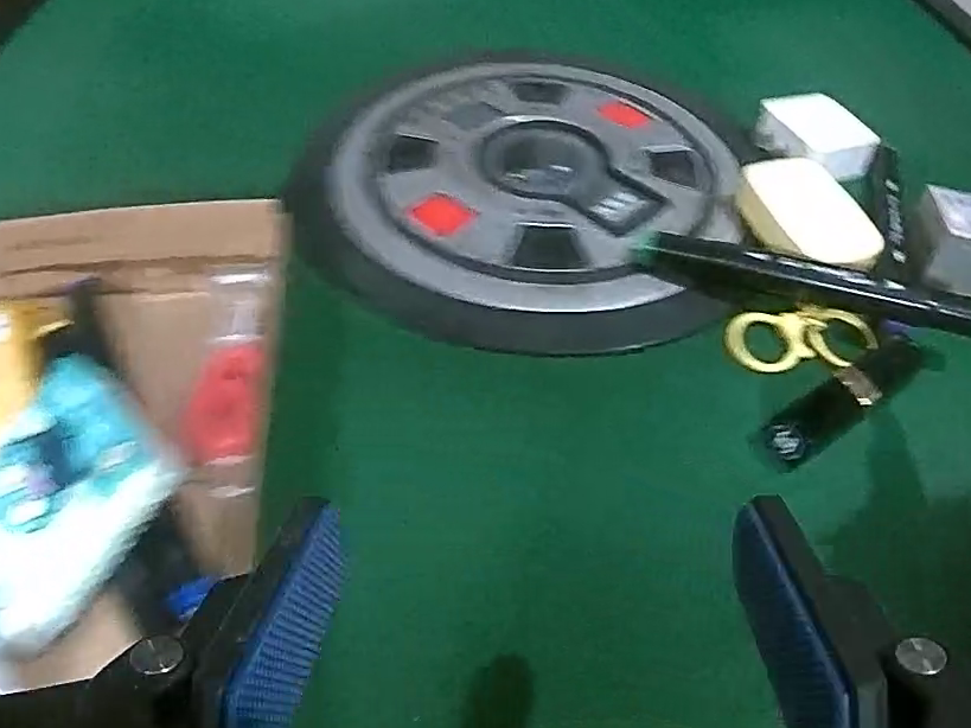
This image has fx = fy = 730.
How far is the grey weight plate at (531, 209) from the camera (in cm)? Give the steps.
True size ~ 18.8 cm
Edges: (315, 199), (731, 215)
Apparent size = sqrt((731 - 315)**2 + (215 - 199)**2) = 416 px
Depth = focal length * true size / apparent size = 730 * 18.8 / 416 = 33.0 cm
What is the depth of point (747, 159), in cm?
35.5
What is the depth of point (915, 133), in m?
0.401
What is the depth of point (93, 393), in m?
0.184
